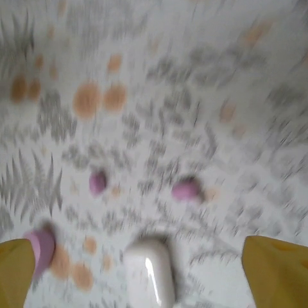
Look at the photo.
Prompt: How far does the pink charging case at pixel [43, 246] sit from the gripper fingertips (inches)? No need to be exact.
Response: 9

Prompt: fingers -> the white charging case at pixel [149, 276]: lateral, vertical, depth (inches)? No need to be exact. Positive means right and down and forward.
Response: 0, 4, 3

